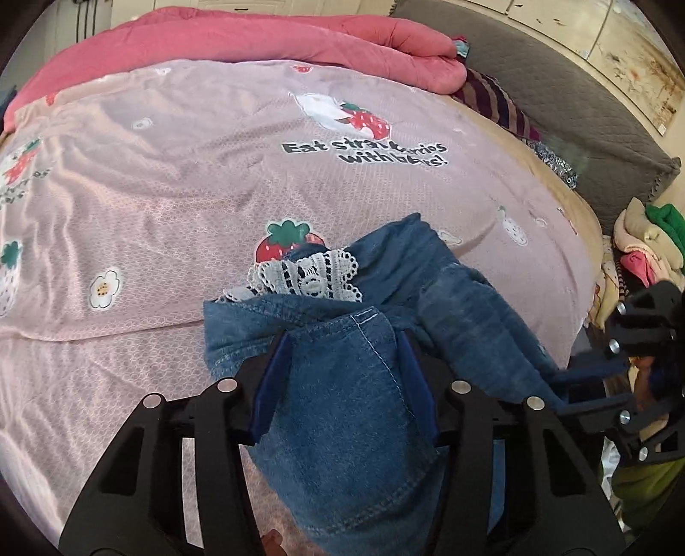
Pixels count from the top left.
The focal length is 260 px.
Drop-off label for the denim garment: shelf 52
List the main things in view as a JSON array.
["denim garment", "printed bed sheet", "pink blanket", "grey padded headboard or backrest", "black grippers", "pile of fabrics"]
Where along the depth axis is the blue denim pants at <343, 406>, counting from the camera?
10.3 centimeters.
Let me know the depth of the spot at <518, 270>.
26.8 centimeters.
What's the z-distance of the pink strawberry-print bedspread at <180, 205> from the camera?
19.1 centimeters.
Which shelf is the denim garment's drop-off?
The denim garment should go to shelf 52.
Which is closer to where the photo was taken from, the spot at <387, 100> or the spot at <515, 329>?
The spot at <515, 329>.
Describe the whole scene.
Black gripper jaws are over a blue denim garment with white lace trim, lying on a bed with a pale pink strawberry-print sheet. A brighter pink blanket is bunched along the far side, near a grey padded panel. More fabrics are piled at the right, where part of another black gripper is visible.
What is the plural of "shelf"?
The plural of "shelf" is "shelves".
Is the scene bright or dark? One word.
Bright
